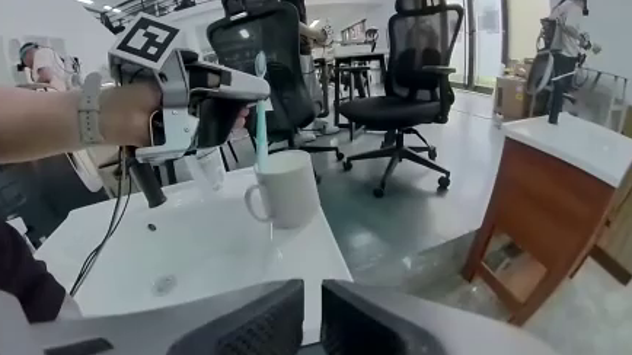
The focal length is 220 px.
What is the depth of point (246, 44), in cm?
101.7
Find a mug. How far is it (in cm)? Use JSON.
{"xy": [287, 189], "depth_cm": 28.4}
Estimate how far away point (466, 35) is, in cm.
313.4
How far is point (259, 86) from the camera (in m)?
0.27
